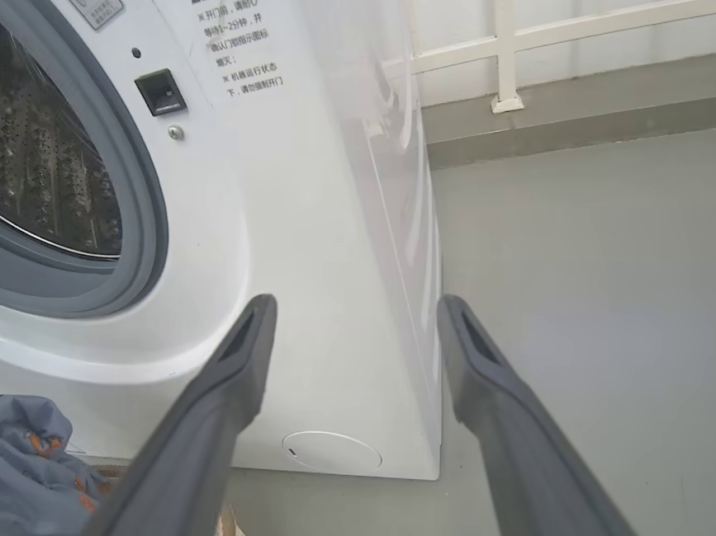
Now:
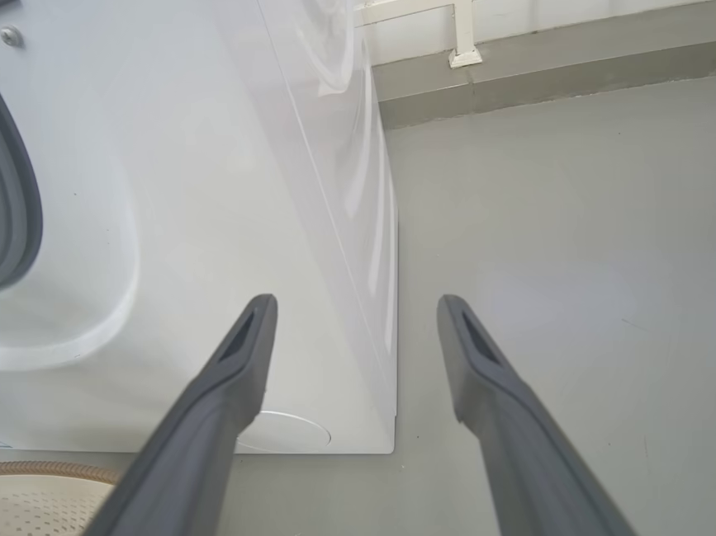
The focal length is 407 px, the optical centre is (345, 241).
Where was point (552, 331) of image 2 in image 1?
[592, 372]
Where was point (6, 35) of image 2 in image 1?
[172, 132]
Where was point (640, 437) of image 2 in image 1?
[677, 478]
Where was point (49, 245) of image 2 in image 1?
[168, 278]
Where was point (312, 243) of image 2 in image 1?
[389, 291]
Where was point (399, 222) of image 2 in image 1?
[443, 260]
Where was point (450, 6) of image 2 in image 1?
[494, 57]
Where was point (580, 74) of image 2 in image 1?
[621, 121]
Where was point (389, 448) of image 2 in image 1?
[435, 474]
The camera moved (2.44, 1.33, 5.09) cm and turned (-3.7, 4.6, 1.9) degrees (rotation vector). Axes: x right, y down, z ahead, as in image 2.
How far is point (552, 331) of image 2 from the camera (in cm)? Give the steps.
Same point in image 1: (592, 372)
Lens distortion: small
With the camera's turn undone = (592, 372) rotated by (3.7, -4.6, -1.9) degrees = (549, 331)
Parallax in x = 549 − 552 = -3 px, too small to triangulate
Estimated depth ≈ 46.3 cm
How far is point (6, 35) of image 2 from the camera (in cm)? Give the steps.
Same point in image 1: (172, 132)
Lens distortion: too large to triangulate
Estimated depth ≈ 15.9 cm
